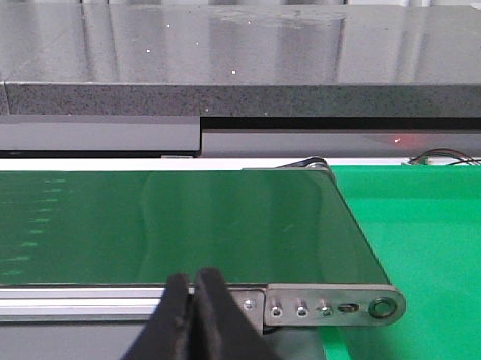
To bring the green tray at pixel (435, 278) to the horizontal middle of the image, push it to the left.
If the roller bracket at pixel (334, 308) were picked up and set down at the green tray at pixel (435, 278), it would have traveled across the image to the right.
